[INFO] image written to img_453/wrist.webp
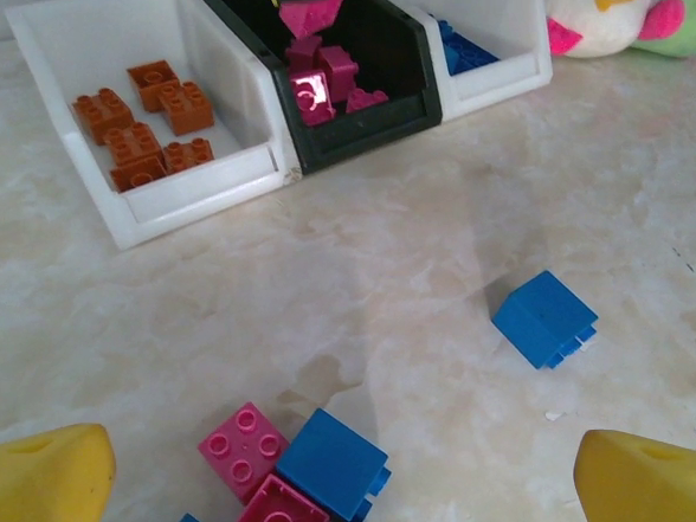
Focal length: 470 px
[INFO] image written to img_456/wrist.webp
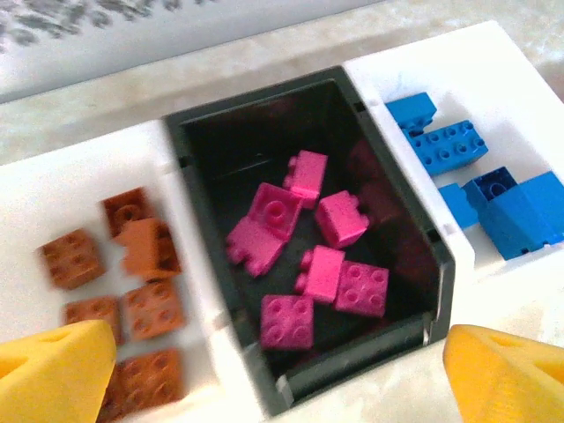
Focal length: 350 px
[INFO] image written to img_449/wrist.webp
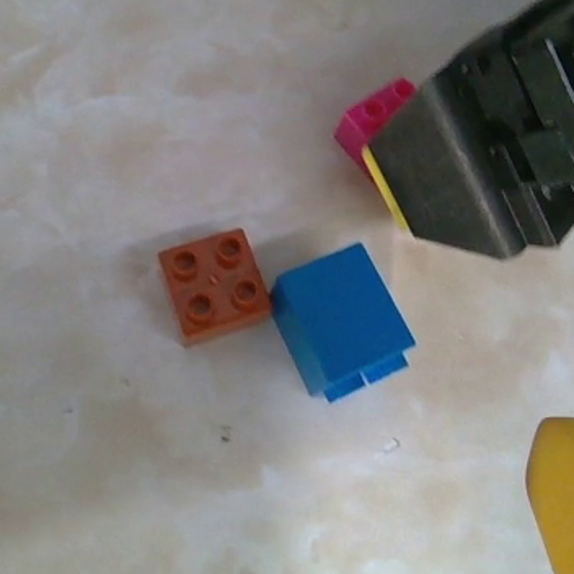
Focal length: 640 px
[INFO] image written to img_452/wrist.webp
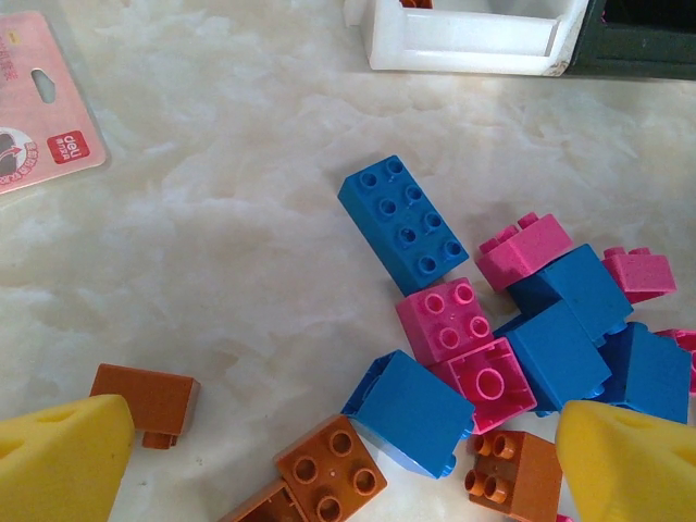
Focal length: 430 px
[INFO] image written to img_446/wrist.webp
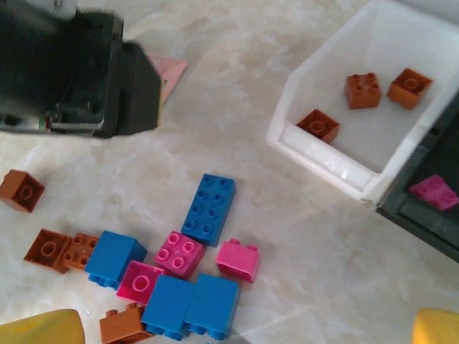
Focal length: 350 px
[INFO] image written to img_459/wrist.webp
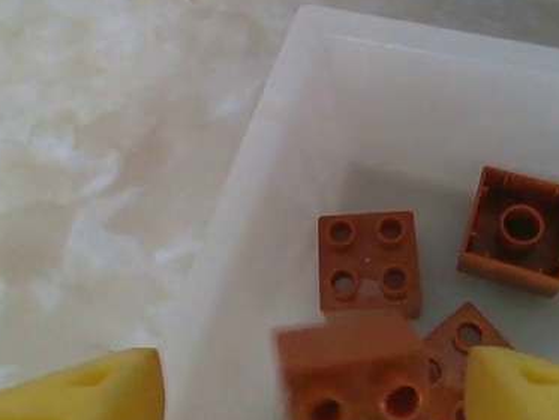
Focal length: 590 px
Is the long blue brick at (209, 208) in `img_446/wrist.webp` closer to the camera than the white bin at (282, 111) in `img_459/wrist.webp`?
no
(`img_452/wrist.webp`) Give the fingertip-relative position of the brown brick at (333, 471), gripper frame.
0.4 cm to the left / 6.6 cm down / 3.9 cm forward
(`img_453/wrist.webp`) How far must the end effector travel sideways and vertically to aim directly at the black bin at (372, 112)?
1.9 cm to the right / 3.6 cm up
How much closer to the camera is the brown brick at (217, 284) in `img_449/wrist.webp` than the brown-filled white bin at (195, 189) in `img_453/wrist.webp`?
5.6 cm
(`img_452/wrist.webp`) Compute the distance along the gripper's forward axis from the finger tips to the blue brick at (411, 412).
5.1 cm
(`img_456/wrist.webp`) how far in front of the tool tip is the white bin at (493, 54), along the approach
19.9 cm
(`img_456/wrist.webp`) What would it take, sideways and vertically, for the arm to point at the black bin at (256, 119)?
1.5 cm to the left / 2.8 cm up
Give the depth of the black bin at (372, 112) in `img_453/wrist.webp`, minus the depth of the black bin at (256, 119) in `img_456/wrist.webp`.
9.5 cm
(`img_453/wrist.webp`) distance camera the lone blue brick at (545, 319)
24.8 cm
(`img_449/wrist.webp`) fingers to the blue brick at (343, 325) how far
11.6 cm
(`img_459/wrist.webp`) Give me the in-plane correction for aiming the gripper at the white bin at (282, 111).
0.8 cm to the left / 1.6 cm up
